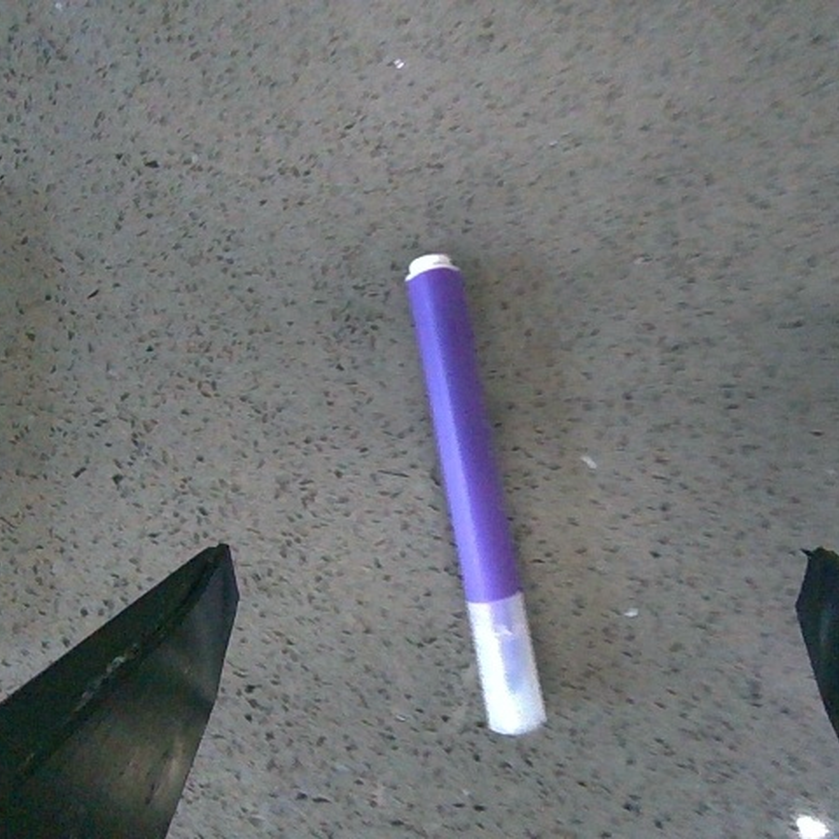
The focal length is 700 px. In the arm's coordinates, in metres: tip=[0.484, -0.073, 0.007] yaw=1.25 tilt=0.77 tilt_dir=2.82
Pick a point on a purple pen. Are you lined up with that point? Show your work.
Purple pen: pixel (471, 476)
Going straight down, the gripper lands at: (471, 587)
Gap right in the picture ≈ -0.001 m
Gap up in the picture ≈ 0.028 m
Picture right, in the arm's axes = (cos(yaw), sin(yaw)) = (cos(1.25), sin(1.25)) = (0.315, 0.949)
Picture up, in the arm's axes = (-sin(yaw), cos(yaw)) = (-0.949, 0.315)
Move = gap right × picture right + gap up × picture up = -0.001 × (0.315, 0.949) + 0.028 × (-0.949, 0.315) = (-0.027, 0.008) m
New position = tip + move = (0.484, -0.073) + (-0.027, 0.008) = (0.457, -0.065) m
Distance to move = √((-0.027)² + 0.008²) = 0.028 m
Lined up (within 0.02 m)? 0.028 ≥ 0.02, so no
